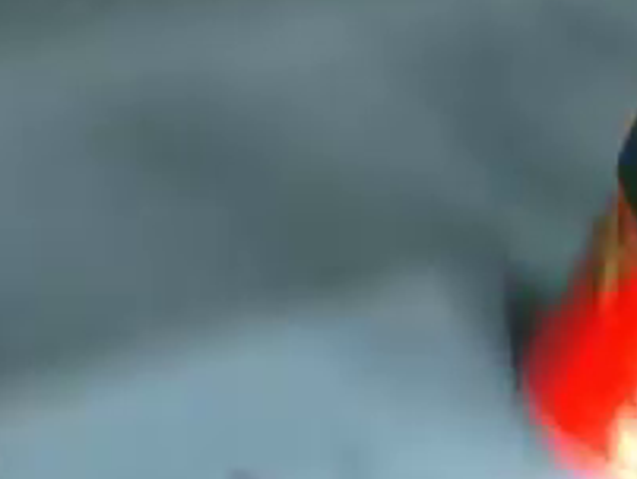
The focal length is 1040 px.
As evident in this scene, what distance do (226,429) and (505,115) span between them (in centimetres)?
19.4

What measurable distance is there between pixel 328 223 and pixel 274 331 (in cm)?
5.4

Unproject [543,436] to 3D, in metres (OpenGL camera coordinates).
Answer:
(0.061, -0.055, -0.309)

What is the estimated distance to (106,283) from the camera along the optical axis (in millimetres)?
313

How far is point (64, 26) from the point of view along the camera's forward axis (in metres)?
0.39

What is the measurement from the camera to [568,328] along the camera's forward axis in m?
0.30

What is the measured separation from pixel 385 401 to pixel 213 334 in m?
0.05

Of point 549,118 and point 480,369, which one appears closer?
point 480,369

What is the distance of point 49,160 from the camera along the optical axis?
0.35 m

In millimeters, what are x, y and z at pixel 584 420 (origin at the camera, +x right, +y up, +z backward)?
(69, -48, -297)

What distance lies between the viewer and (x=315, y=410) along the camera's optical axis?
296mm

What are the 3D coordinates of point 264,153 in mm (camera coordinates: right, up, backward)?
(-20, 31, -374)

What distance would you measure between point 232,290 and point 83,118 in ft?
0.30

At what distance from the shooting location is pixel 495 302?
0.34 m

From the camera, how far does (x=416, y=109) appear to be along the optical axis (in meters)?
0.41

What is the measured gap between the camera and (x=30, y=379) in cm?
28.1

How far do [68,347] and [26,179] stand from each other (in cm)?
7.4

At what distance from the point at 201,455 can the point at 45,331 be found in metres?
0.06

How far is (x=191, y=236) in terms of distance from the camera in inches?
13.17
